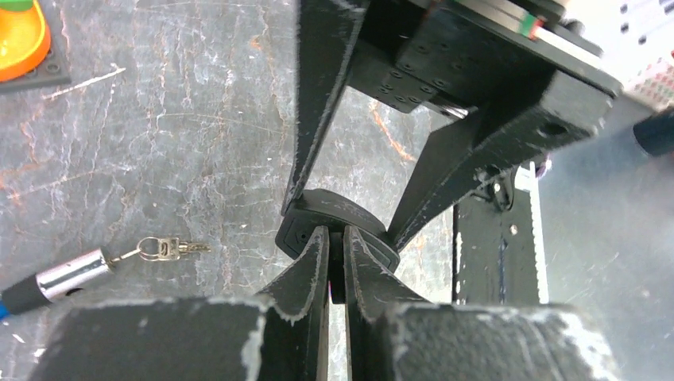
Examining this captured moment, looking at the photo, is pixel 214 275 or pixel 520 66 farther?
pixel 214 275

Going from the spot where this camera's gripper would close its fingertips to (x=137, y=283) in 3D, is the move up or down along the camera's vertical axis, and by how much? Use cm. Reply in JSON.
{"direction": "down", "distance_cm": 5.3}

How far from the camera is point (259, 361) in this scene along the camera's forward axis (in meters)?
0.030

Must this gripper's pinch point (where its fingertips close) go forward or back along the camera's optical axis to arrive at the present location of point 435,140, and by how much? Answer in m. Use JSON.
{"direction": "forward", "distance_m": 0.030}

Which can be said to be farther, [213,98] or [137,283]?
[213,98]

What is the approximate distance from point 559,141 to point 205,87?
32.4cm

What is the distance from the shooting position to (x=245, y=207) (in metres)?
0.316

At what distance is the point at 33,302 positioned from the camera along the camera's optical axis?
225 millimetres

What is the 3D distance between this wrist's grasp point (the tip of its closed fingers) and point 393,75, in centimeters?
7.4

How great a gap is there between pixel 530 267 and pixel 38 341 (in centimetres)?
46.7

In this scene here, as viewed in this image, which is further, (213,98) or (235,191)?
(213,98)

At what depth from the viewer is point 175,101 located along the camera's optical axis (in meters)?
0.327

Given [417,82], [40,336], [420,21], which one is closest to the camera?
[420,21]

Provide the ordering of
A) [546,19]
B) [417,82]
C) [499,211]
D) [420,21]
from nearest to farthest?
[546,19], [420,21], [417,82], [499,211]

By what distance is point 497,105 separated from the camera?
12.6 centimetres

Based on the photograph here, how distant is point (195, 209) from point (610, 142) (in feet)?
2.097

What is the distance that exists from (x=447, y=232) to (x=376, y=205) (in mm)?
91

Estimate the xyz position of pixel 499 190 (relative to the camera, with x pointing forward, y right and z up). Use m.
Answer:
(0.426, 0.195, 0.002)

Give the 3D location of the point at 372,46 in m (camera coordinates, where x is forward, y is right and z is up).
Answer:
(0.141, 0.012, 0.060)

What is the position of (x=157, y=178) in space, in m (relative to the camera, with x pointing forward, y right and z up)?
(0.297, -0.160, 0.012)

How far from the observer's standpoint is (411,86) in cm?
15.5

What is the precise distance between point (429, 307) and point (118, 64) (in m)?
0.383

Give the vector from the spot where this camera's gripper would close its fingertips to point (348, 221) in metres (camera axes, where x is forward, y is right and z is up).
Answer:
(0.006, 0.005, 0.005)

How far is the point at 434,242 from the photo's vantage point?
0.376 m

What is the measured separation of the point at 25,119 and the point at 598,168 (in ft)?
2.305

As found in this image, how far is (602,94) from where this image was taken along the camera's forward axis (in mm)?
98

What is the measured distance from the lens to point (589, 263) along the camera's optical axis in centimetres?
44.8
